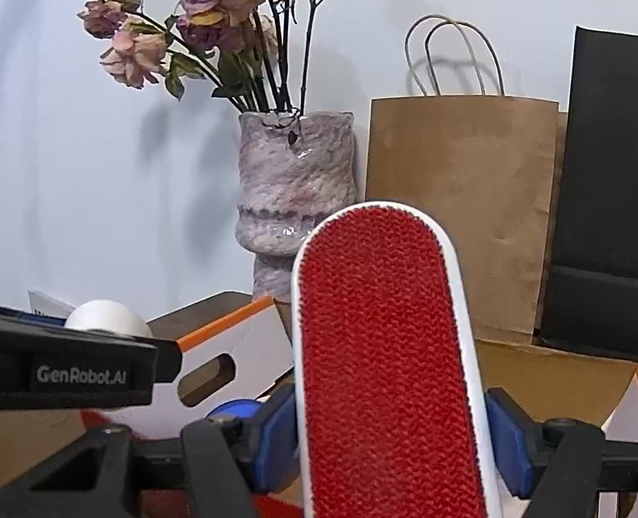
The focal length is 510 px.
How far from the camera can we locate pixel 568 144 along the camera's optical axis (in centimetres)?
36.2

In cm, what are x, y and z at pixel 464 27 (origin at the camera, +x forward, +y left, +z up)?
(49.0, -14.7, 24.8)

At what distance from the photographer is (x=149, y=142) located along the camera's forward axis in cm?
79.8

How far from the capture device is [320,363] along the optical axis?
5.19 inches

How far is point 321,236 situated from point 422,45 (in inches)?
17.37

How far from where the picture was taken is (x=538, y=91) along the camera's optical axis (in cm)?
46.2

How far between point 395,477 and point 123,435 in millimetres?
61

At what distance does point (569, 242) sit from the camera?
37.4 cm

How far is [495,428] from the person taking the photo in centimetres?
11.2

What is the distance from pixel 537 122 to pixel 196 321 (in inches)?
17.15

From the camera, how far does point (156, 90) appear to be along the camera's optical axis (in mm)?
768

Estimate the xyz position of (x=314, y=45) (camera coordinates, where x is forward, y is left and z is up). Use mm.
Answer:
(593, 12, 262)

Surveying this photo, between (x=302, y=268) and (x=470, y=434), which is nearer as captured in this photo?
(x=470, y=434)

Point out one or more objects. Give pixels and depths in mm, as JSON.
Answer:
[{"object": "red lint brush", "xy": [389, 377], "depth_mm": 126}]

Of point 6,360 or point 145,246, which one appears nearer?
point 6,360

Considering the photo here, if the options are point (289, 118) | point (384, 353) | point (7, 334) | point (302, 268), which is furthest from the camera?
point (289, 118)

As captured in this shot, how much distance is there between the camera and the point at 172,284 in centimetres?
83.0

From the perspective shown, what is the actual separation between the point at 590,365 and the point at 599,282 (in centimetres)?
7.0
